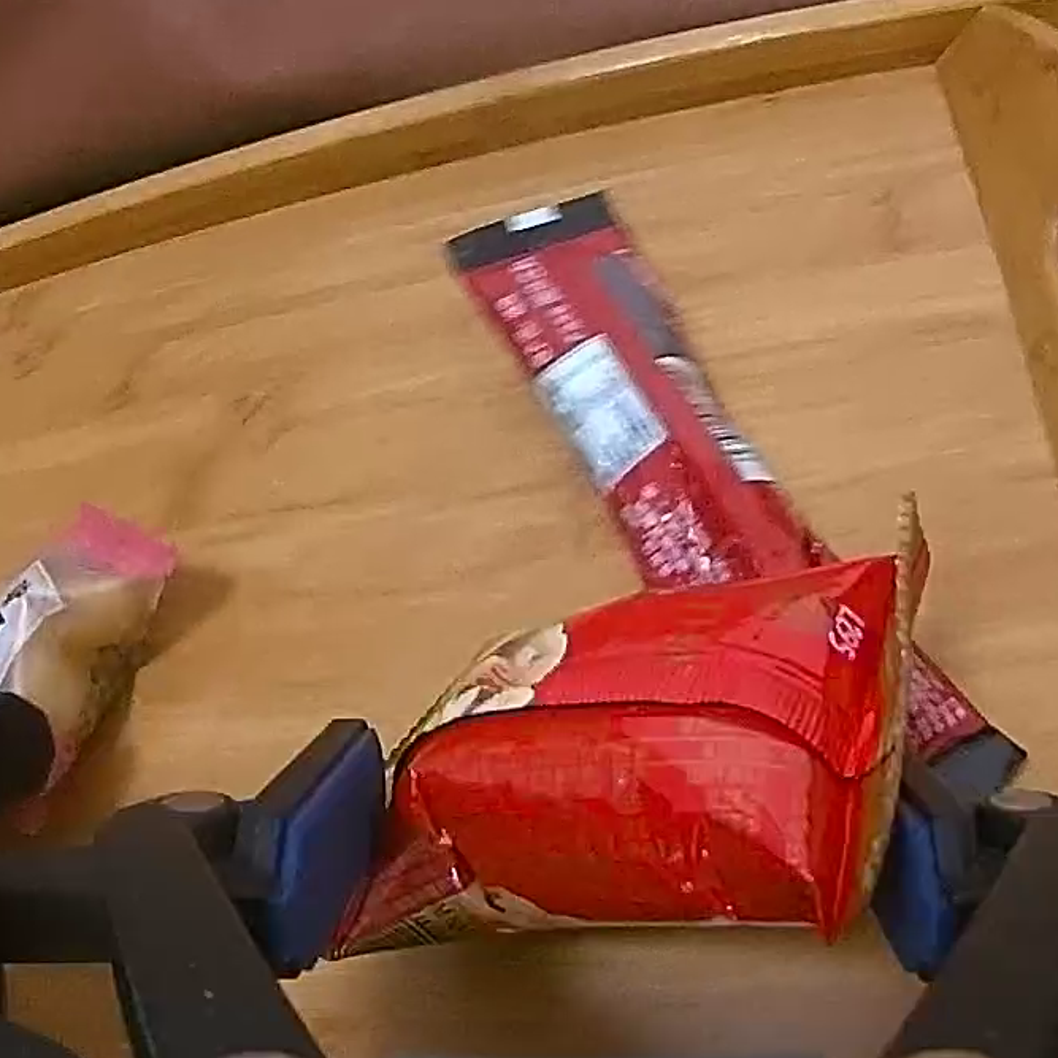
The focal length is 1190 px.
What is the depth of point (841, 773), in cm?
11.2
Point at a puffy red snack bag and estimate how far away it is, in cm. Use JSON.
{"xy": [689, 754], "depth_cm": 11.4}
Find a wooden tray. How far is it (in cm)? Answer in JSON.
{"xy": [240, 354], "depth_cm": 27.8}
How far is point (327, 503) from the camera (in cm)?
24.0
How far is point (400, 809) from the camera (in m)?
0.128
